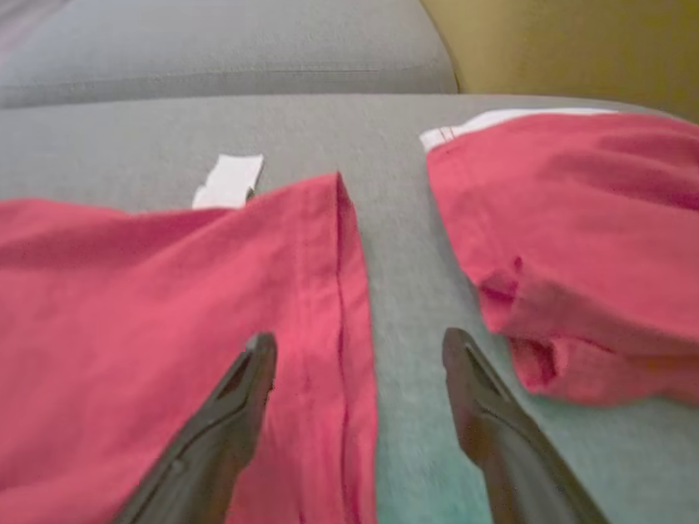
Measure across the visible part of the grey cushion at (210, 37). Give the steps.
Real size ≈ 48.2 cm
Edges: (25, 44), (434, 30)
Size in pixels = √((434 - 25)² + (44 - 30)²) = 409 px
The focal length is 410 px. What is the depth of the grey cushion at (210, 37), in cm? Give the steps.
Distance = focal length × real size / size in pixels = 410 × 48.2 / 409 = 48.3 cm
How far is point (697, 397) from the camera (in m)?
0.139
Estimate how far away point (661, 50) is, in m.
0.384
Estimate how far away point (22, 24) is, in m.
1.587
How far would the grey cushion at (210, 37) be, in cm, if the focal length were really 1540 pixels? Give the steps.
Distance = focal length × real size / size in pixels = 1540 × 48.2 / 409 = 181.5 cm
